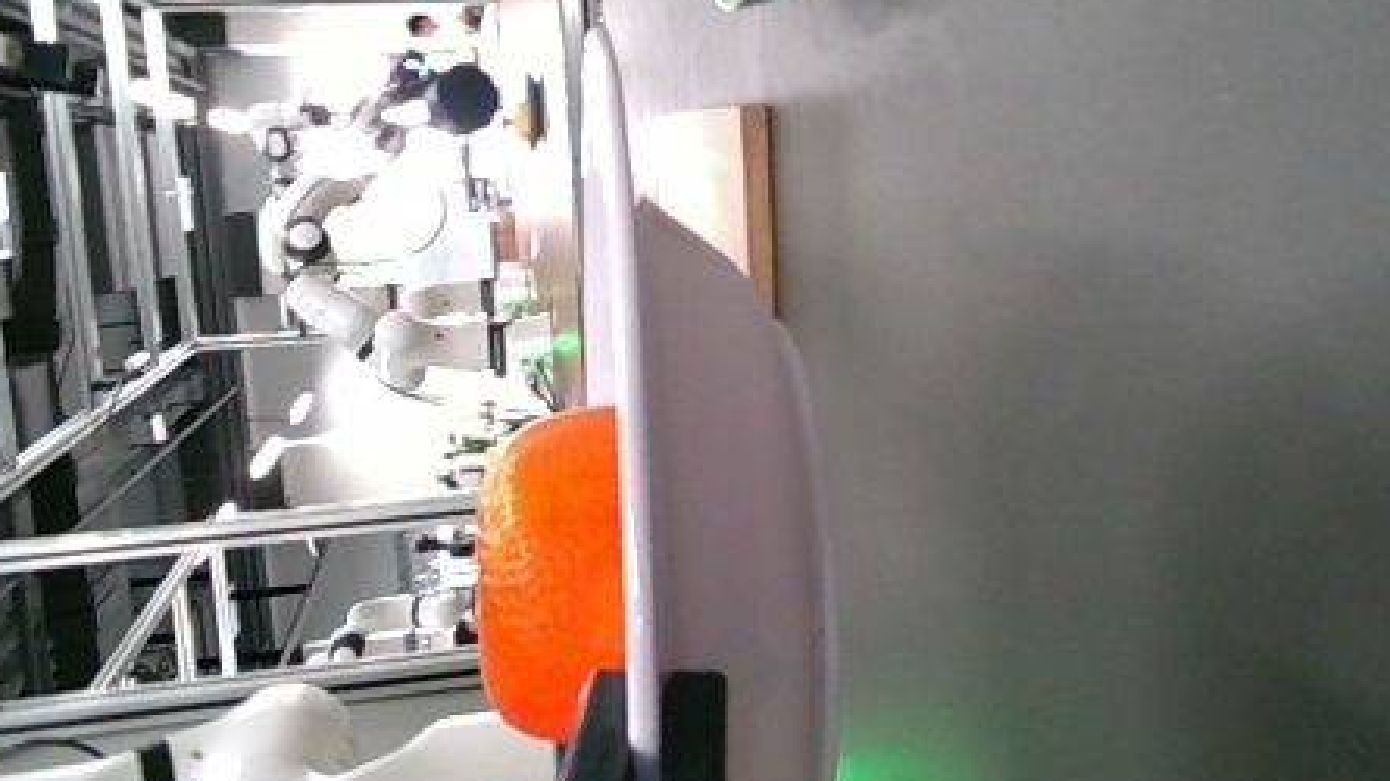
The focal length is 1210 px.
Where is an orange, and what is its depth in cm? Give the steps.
Position in the image: (554, 626)
Endpoints: (551, 417), (551, 738)
Apparent size = 738 - 417 = 321 px
Real size: about 6.1 cm
Depth = focal length * real size / apparent size = 1210 * 6.1 / 321 = 23.0 cm
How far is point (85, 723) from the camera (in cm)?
137.2
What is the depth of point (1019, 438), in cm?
41.2
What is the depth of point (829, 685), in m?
0.17
